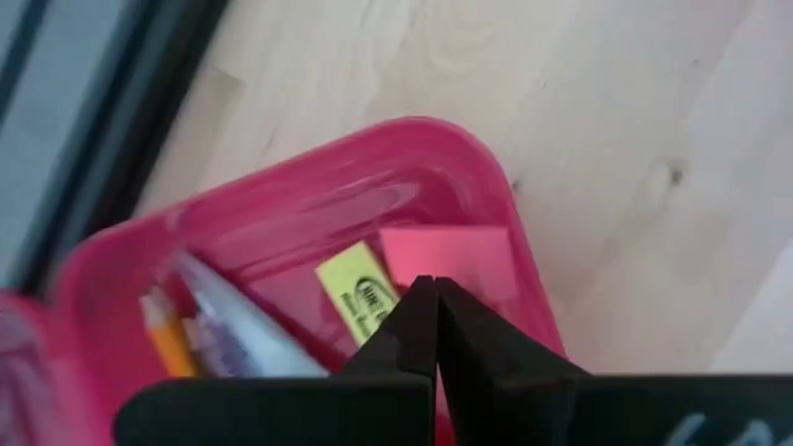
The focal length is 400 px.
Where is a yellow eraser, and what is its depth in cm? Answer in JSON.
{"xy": [359, 289], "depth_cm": 13.8}
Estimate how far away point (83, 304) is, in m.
0.125
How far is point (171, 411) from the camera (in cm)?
3.6
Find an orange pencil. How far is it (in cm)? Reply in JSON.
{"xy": [161, 317], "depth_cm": 13.9}
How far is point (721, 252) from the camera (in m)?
0.128
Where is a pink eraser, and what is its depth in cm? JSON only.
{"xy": [464, 253], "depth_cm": 11.4}
